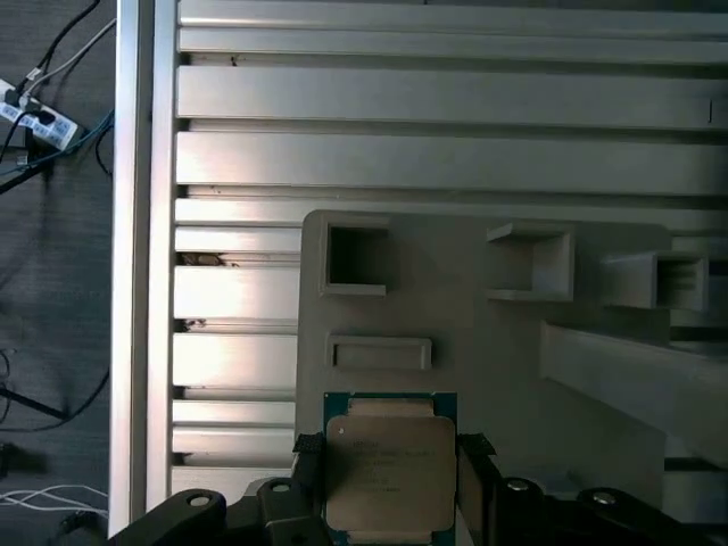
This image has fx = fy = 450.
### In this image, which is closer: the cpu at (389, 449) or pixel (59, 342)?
the cpu at (389, 449)

